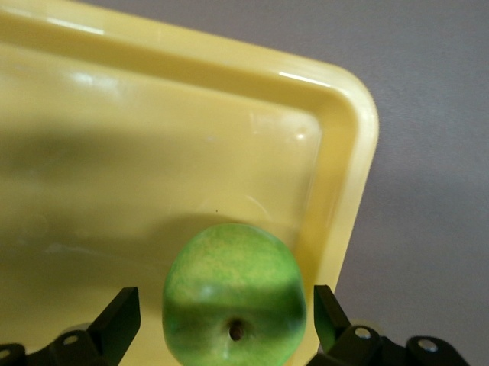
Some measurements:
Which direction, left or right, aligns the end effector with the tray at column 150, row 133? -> Left!
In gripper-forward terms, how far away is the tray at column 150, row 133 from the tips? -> I'd say 1.2 inches.
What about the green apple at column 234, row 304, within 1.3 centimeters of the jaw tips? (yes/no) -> no
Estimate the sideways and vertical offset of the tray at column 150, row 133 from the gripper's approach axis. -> Move 1.9 inches left and 3.5 inches up.
